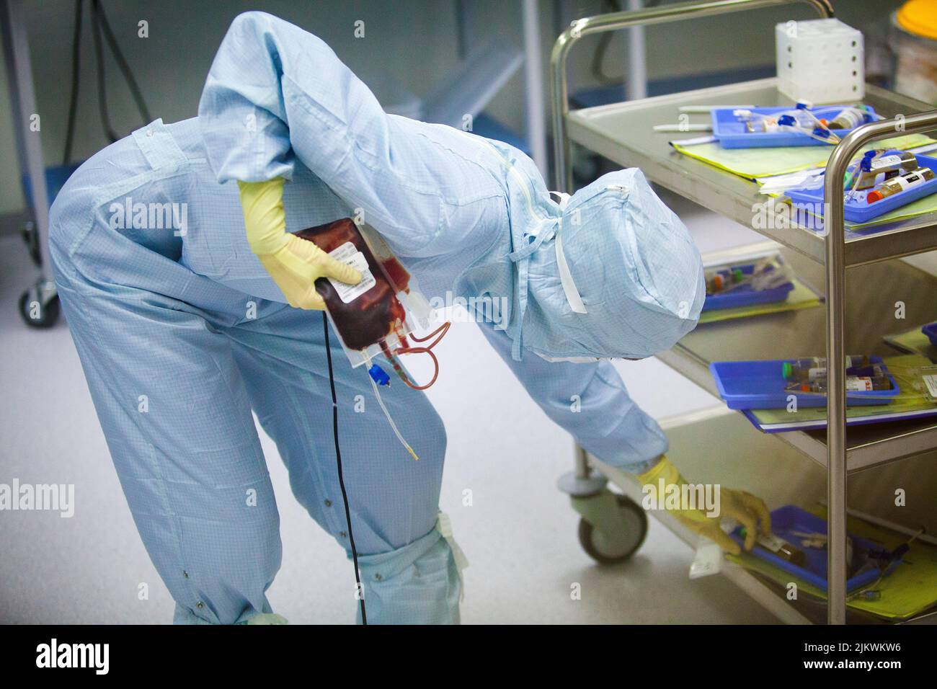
What is the real-world size of the blue tray at x=773, y=383 at its longest? Roughly is fine.
0.3 metres.
Distance, the black cable at x=339, y=460 to the blue tray at x=773, y=383? Roughly is fine.
0.6 metres.
Estimate the camera's range to the black cable at x=339, y=460. Roughly is fine.
2.4 metres.
